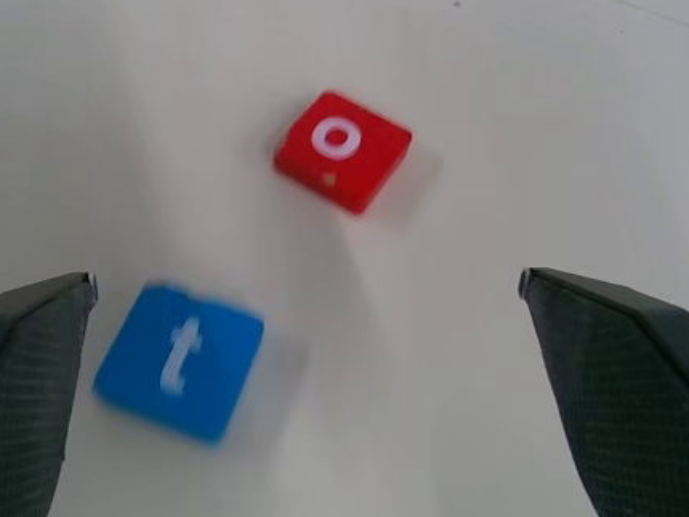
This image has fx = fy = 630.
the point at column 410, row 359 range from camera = 164 mm.
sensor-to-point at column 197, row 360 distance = 145 mm.
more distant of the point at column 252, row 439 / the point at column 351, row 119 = The point at column 351, row 119.
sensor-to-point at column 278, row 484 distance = 143 mm.
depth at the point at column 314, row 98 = 208 mm.
